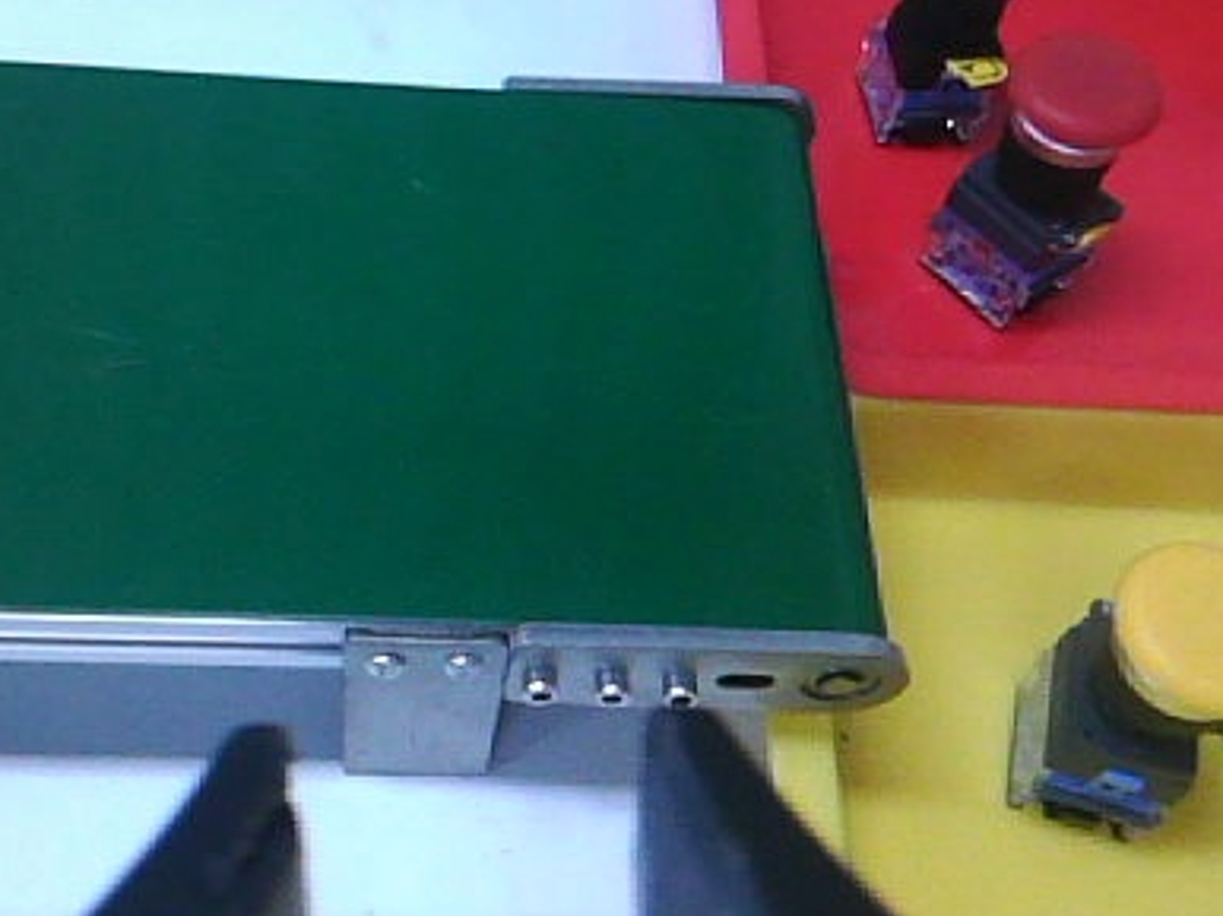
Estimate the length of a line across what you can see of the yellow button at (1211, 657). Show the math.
Physical size ≈ 3.7 cm
Edges: (1211, 546), (1211, 721)
Apparent size = 721 − 546 = 175 px
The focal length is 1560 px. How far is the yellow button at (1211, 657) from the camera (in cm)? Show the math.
Distance from the camera = focal length × physical size / apparent size = 1560 × 3.7 / 175 = 33.0 cm
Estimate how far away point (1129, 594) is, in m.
0.32
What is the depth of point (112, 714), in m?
0.34
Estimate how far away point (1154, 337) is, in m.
0.45
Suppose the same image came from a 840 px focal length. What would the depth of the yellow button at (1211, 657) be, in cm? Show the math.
Distance from the camera = focal length × physical size / apparent size = 840 × 3.7 / 175 = 17.8 cm
